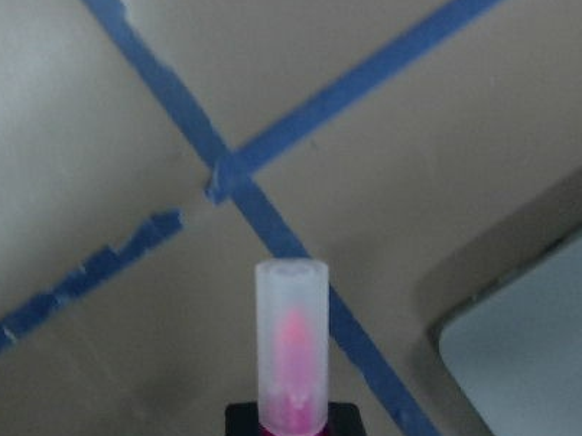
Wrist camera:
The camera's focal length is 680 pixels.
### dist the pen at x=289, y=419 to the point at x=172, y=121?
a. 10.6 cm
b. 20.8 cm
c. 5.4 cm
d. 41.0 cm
a

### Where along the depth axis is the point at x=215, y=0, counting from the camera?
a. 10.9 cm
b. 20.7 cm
b

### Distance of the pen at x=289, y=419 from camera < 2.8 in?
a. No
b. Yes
a

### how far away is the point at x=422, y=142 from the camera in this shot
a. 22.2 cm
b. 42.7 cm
a

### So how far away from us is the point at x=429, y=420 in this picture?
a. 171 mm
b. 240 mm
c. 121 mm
b

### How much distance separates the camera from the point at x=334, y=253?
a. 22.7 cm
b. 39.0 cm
a

